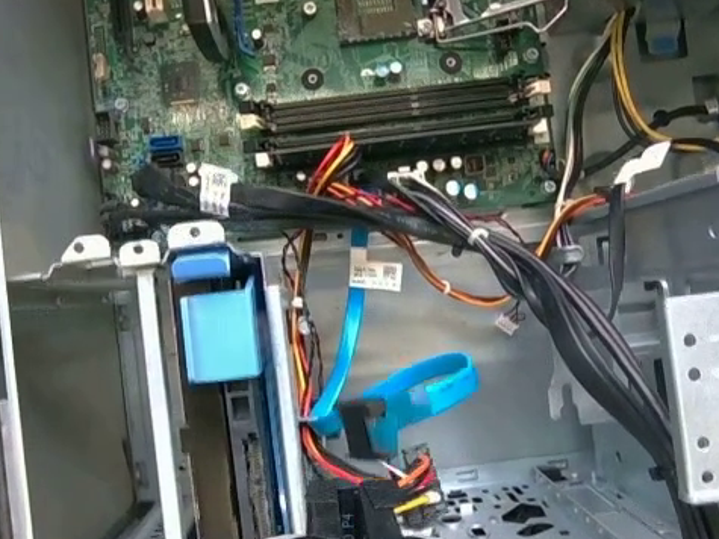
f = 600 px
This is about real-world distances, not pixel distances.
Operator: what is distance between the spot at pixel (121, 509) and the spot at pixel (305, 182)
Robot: About 188 millimetres.
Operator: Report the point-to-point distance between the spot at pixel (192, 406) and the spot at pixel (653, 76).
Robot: About 307 millimetres.
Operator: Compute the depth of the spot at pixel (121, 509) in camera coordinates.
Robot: About 284 millimetres.
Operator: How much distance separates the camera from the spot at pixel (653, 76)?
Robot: About 345 millimetres.
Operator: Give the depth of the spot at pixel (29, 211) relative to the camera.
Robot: About 219 millimetres.
